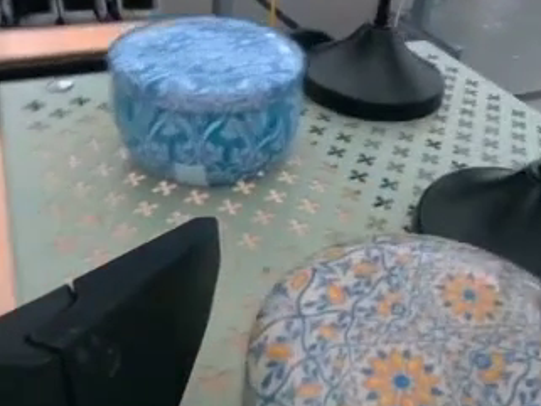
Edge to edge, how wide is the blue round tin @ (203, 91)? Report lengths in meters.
Best guess: 0.059m.
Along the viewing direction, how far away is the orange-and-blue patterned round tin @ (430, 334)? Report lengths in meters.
Estimated at 0.085m.
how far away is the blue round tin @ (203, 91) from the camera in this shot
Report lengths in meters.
Close to 0.156m.
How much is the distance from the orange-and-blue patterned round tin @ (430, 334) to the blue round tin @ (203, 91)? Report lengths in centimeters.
It comes to 10.0cm.
